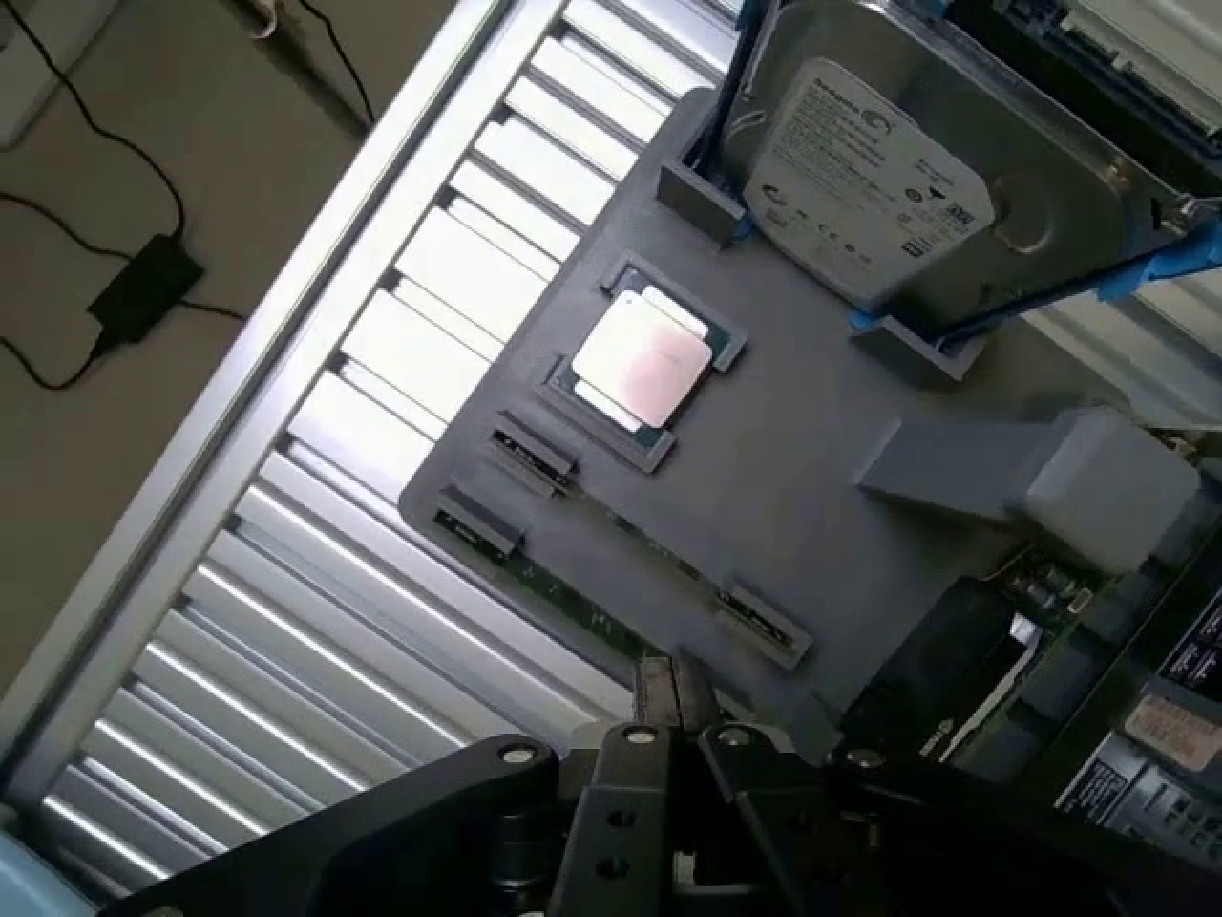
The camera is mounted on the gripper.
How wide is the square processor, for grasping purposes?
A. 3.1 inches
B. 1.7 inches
B. 1.7 inches
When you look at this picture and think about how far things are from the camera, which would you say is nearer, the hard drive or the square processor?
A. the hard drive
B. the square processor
A. the hard drive
